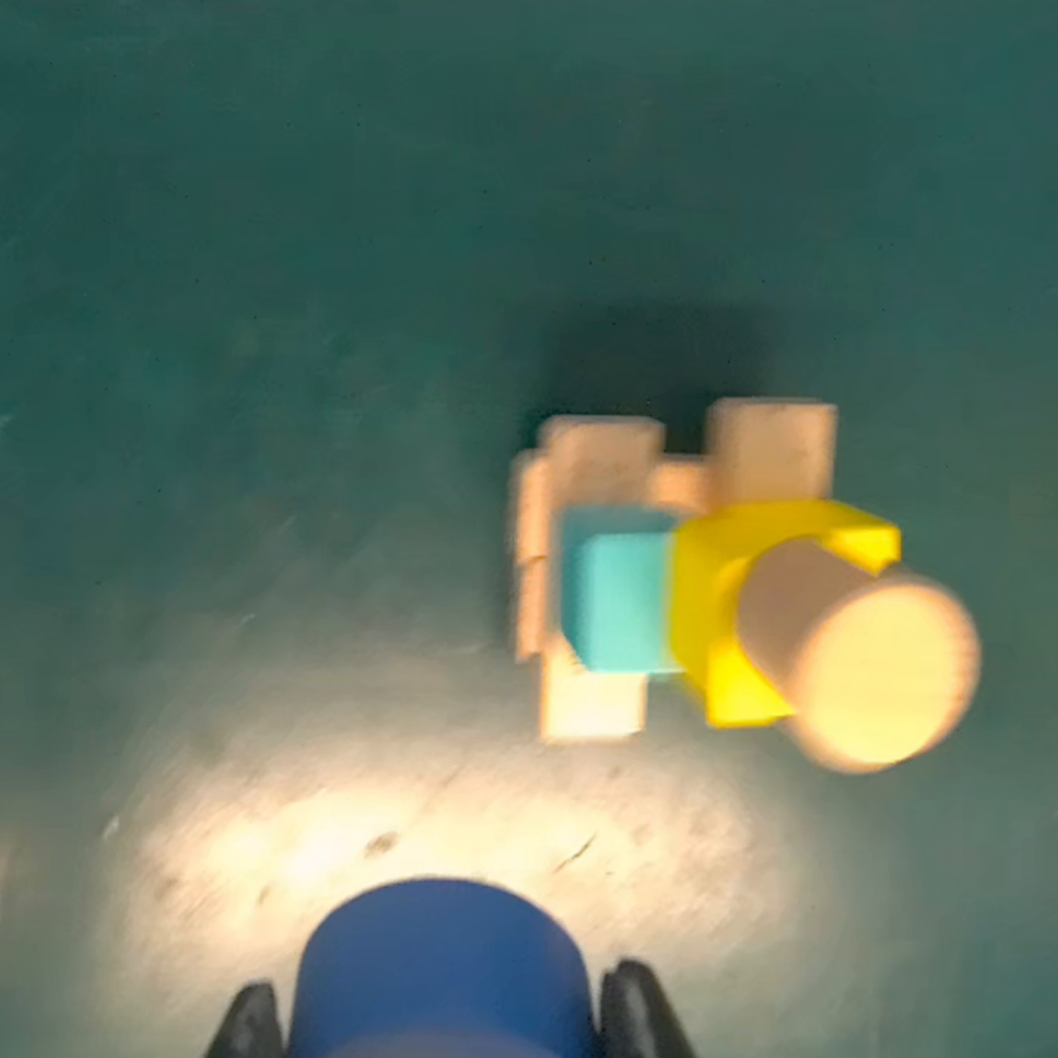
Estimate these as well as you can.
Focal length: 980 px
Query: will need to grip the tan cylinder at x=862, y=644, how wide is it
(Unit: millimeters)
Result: It measures about 31 millimeters.
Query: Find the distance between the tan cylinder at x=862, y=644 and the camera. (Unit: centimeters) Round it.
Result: Looks like 16 centimeters.
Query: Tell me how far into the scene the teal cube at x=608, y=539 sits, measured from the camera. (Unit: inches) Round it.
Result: Somewhere near 8 inches.
